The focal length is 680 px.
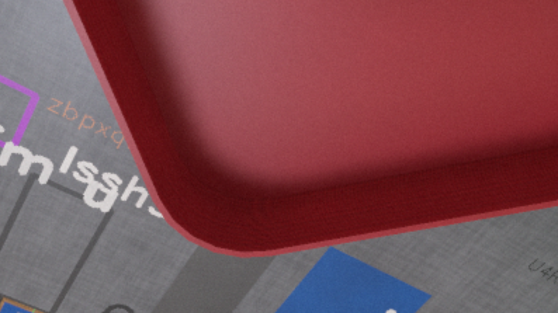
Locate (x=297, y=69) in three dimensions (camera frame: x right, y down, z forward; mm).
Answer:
(7, -33, 262)

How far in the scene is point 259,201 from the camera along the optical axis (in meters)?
0.29

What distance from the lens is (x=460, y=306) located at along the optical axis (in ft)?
1.09

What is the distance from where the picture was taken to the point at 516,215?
0.988 ft

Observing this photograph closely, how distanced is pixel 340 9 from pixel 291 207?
0.279 ft

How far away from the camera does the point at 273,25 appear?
0.25m

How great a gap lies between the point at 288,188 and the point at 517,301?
13.4cm

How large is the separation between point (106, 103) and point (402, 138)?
121 millimetres

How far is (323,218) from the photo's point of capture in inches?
10.75

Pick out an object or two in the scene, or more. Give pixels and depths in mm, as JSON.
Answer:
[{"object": "tray", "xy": [388, 72], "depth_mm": 261}]

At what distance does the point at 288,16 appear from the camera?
251 millimetres

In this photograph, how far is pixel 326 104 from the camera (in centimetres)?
26.9

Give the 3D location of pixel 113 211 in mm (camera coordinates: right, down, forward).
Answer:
(-74, 25, 309)

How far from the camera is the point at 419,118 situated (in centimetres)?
27.1
